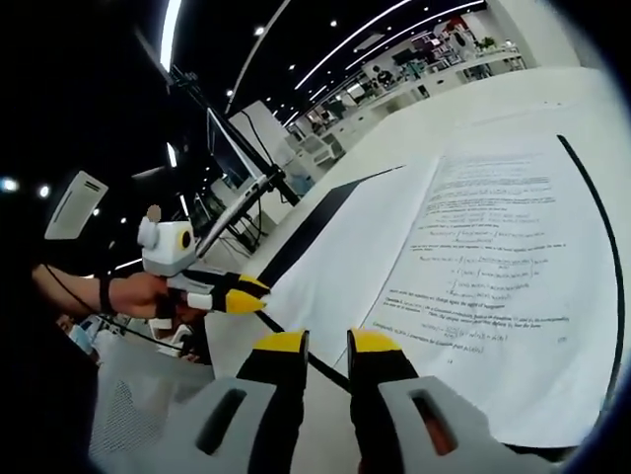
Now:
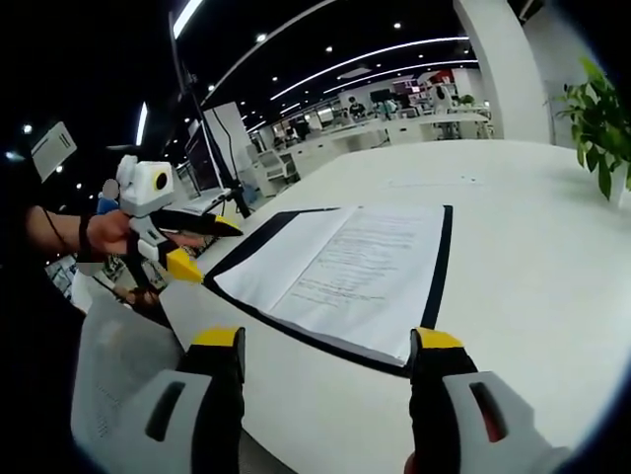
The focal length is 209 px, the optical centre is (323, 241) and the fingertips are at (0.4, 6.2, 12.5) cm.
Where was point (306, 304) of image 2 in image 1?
[414, 346]
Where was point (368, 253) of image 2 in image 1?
[496, 220]
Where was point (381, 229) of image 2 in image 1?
[495, 177]
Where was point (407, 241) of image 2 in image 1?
[545, 190]
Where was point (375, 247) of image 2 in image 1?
[502, 207]
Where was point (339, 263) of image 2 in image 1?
[453, 247]
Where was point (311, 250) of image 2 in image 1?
[394, 229]
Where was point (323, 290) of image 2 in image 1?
[440, 313]
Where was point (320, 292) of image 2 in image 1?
[435, 318]
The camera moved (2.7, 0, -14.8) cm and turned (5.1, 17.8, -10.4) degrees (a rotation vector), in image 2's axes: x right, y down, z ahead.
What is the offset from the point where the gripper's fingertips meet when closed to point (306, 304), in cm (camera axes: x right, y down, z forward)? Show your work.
Same point in image 1: (414, 346)
Lens distortion: too large to triangulate
Estimated depth ≈ 25.7 cm
Right of the camera ≈ -2.2 cm
Down from the camera ≈ 8.0 cm
From the fingertips = (right, down, depth) - fingertips = (-2.2, 8.0, 25.7) - (0.4, 6.2, 12.5) = (-2.6, 1.8, 13.2) cm
Between the fingers? no
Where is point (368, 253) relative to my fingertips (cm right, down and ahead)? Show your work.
Same point in image 1: (496, 220)
Lens distortion: too large to triangulate
Estimated depth ≈ 30.3 cm
Right of the camera = (x - centre x) * depth / focal length = (368 - 323) * 30.3 / 209 = 6.5 cm
Down from the camera = (y - centre y) * depth / focal length = (253 - 241) * 30.3 / 209 = 1.7 cm
From the fingertips = (right, down, depth) - fingertips = (6.5, 1.7, 30.3) - (0.4, 6.2, 12.5) = (6.1, -4.5, 17.8) cm
Between the fingers? no
